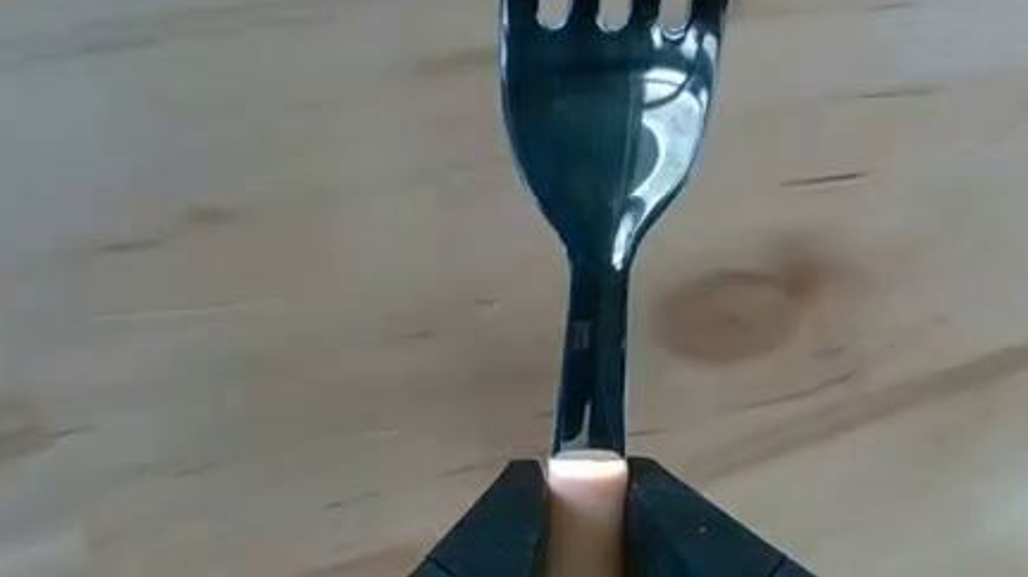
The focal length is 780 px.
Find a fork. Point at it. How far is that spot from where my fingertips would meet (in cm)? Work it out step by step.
Where the fingertips would meet: at (590, 499), depth: about 11.0 cm
Fork: at (607, 72), depth: about 9.1 cm
Forward = object depth - fingertip depth = 9.1 - 11.0 = -1.9 cm
Right of the fingertips: about 0.0 cm
Down from the fingertips: about -5.3 cm
Total distance = sqrt(forward^2 + right^2 + down^2) = sqrt((-1.9)^2 + 0.0^2 + (-5.3)^2) = 5.6 cm
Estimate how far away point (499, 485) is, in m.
0.096
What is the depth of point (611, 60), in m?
0.091
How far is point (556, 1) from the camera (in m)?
0.091
